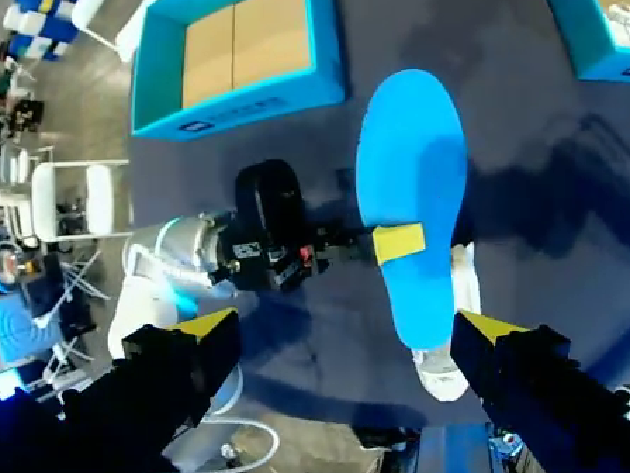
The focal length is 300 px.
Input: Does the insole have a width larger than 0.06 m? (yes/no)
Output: Yes
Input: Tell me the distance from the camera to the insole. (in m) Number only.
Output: 0.23
